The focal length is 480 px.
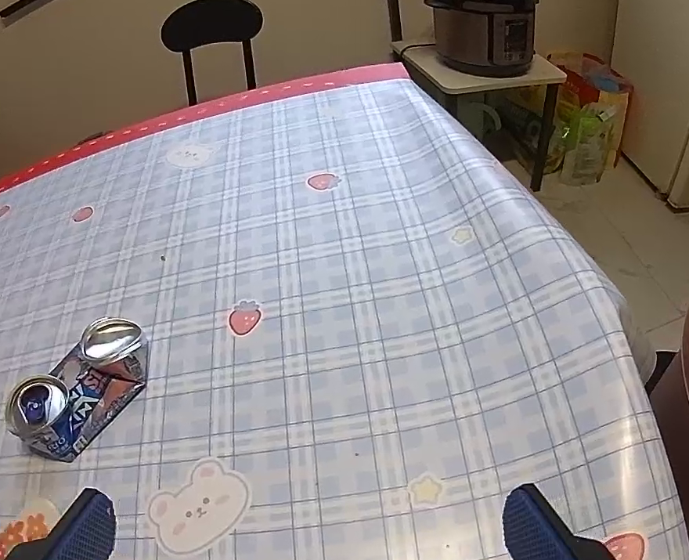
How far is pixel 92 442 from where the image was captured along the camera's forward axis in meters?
0.293

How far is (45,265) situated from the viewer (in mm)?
433

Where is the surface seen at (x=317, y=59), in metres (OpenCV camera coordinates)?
(-0.071, -0.687, 1.381)

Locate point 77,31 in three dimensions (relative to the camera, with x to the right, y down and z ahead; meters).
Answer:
(-0.708, -0.725, 1.063)

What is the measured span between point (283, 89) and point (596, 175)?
4.293 feet

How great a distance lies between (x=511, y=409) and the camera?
263mm

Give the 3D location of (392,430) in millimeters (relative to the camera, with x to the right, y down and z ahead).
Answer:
(30, 89, 276)

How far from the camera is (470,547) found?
0.223 metres

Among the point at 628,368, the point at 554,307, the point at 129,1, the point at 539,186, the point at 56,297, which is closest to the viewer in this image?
the point at 628,368

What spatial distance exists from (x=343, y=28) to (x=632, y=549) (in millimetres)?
1457

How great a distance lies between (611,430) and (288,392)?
0.655ft

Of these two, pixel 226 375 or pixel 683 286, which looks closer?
pixel 226 375

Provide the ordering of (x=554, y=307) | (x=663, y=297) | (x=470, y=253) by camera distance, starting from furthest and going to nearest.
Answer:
1. (x=663, y=297)
2. (x=470, y=253)
3. (x=554, y=307)

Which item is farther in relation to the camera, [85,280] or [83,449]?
[85,280]

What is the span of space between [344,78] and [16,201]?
464 millimetres

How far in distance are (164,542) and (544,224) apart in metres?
0.332

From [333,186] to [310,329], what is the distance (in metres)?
0.156

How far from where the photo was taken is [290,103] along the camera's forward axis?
55.3 centimetres

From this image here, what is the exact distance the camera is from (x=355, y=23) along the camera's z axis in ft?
4.328

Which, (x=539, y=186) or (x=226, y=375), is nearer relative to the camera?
(x=226, y=375)

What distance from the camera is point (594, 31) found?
4.770ft

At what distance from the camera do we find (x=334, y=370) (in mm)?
309

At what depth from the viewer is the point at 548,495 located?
8.82 inches
